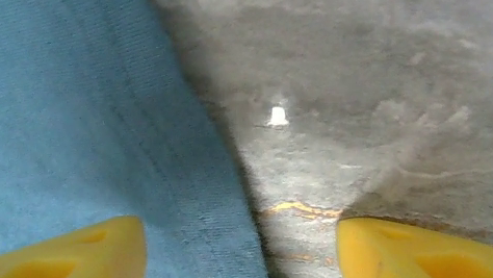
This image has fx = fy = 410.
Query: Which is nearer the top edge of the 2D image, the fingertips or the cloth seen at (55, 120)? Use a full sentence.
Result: The cloth seen at (55, 120) is nearer the top of the 2D image than the fingertips.
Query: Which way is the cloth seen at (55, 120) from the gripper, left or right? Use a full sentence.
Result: Relative to the end effector, the cloth falls on the left.
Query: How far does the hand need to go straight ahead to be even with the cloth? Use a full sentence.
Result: Moving straight along its axis, the tool tip reaches the level of the cloth after 6 millimetres.
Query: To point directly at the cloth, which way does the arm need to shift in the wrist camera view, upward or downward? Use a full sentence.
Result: As shown by the wrist cam, the gripper reaches the cloth in aim by moving up.
